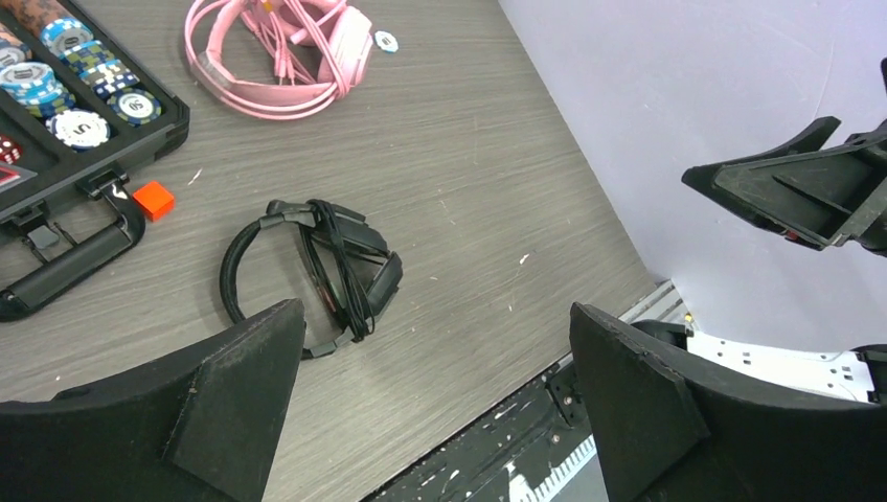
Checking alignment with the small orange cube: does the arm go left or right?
left
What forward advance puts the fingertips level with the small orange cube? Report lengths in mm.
234
